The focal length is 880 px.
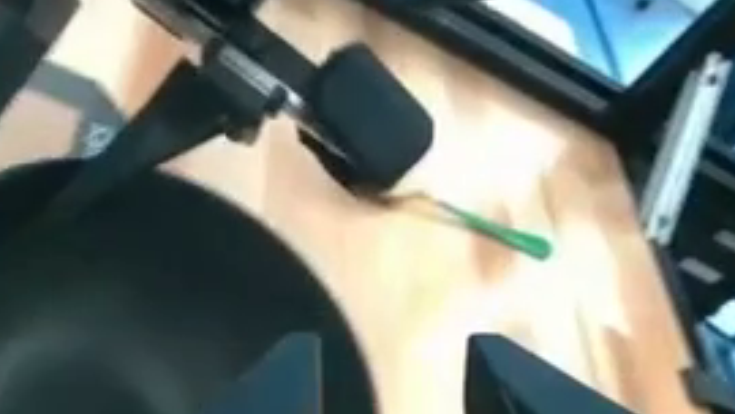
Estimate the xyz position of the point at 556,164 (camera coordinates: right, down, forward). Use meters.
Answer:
(0.140, -0.031, 0.666)

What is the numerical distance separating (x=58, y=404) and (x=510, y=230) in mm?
340

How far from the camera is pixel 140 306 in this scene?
30.8 centimetres

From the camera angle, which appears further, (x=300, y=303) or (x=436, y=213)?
(x=436, y=213)

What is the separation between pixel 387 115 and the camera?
10.10 inches

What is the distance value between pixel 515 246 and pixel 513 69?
19.8 centimetres

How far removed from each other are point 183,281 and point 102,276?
0.029 metres

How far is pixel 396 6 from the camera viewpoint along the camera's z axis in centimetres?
65.7

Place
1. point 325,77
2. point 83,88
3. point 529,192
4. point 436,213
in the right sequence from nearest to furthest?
point 325,77
point 83,88
point 436,213
point 529,192

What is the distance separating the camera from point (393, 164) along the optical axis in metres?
0.259

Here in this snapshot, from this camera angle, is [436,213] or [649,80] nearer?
[436,213]

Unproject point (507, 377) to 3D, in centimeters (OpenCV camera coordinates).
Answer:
(1.4, 1.8, 9.3)

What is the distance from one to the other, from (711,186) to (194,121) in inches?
24.66

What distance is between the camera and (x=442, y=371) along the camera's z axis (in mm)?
440

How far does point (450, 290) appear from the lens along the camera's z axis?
19.19 inches

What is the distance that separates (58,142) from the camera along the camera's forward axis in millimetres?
391

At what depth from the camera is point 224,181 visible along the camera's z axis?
44.1cm

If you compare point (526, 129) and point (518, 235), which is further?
point (526, 129)

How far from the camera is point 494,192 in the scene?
0.585 metres

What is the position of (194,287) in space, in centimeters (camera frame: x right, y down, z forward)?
(-6.2, 2.9, 31.2)

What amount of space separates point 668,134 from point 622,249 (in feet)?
0.398

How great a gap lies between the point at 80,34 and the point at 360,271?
0.622 ft

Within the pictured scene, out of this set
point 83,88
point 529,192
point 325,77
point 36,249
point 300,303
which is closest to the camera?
point 325,77
